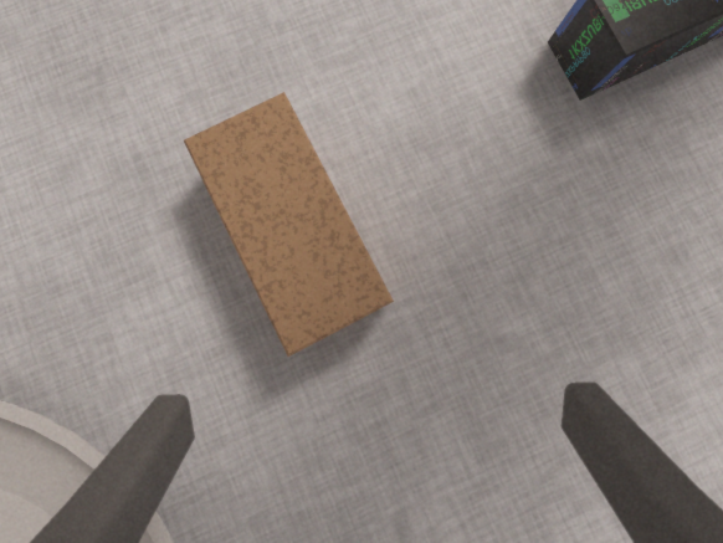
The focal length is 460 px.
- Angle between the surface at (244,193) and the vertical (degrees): 90
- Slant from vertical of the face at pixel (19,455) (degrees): 74
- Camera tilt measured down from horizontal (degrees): 85
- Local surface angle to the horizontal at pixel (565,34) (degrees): 90
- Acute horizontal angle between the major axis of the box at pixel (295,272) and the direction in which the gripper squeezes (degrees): 64
